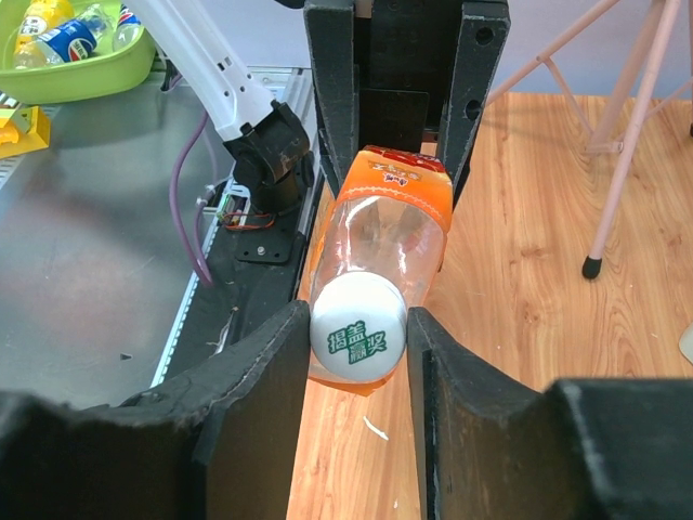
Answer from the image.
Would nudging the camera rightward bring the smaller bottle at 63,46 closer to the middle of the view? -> No.
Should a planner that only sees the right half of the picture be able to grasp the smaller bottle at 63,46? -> No.
